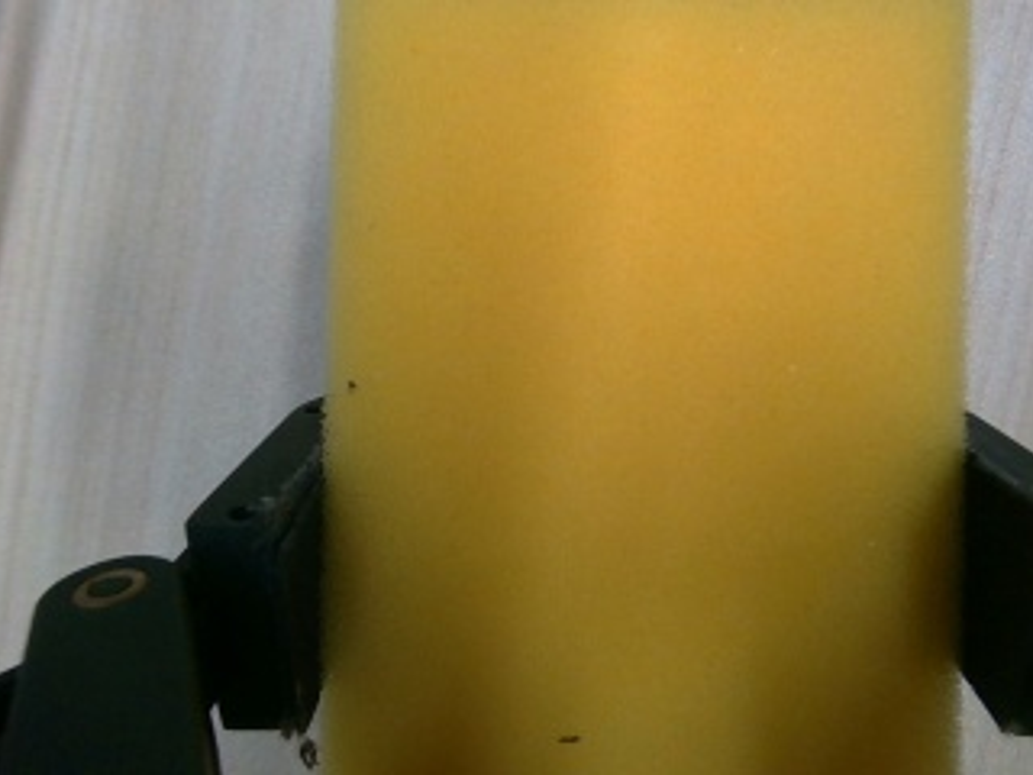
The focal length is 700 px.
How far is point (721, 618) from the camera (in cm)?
6.9
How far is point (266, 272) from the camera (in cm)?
11.6
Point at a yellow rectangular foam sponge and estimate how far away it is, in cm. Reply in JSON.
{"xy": [644, 392], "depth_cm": 6.8}
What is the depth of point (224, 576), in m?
0.07
